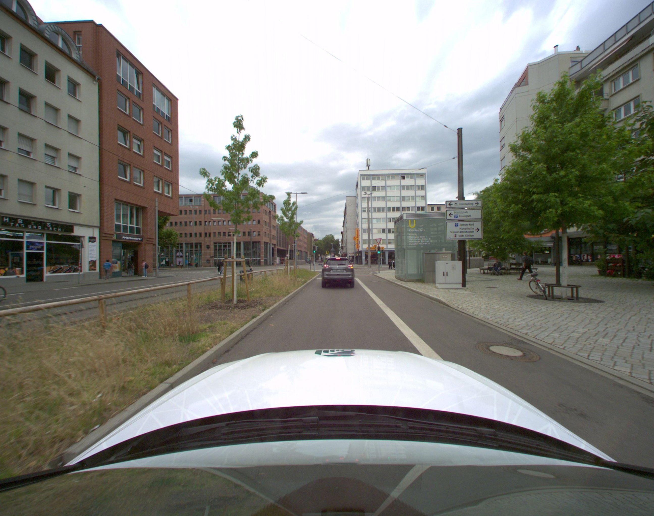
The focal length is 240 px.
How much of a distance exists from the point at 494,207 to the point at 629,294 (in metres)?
5.64

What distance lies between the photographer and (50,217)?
17382 mm

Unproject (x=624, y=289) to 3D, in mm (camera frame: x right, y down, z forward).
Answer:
(12188, 1352, 10180)

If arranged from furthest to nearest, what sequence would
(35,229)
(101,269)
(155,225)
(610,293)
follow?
(155,225) → (101,269) → (35,229) → (610,293)

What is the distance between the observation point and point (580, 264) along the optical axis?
25933 mm

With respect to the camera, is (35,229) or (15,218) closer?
(15,218)

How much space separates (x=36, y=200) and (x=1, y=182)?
179 cm

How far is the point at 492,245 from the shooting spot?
64.7 ft

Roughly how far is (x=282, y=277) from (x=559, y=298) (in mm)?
11680

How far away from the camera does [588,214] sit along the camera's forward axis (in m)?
7.52

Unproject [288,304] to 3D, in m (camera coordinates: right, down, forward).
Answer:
(-1.48, 1.62, 8.44)

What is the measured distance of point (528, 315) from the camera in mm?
6274

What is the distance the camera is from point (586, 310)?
6752 millimetres

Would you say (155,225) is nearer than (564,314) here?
No

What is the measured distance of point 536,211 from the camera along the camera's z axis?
8851 mm

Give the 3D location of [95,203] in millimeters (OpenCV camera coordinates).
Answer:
(-19862, -4418, 20604)

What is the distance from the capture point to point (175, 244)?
58.5 meters

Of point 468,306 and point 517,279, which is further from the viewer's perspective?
point 517,279

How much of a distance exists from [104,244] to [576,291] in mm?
32567

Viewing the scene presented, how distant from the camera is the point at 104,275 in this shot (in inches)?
849

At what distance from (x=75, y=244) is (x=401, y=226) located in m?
25.0

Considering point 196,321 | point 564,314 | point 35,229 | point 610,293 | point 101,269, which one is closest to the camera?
point 196,321

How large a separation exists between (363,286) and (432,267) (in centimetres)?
428
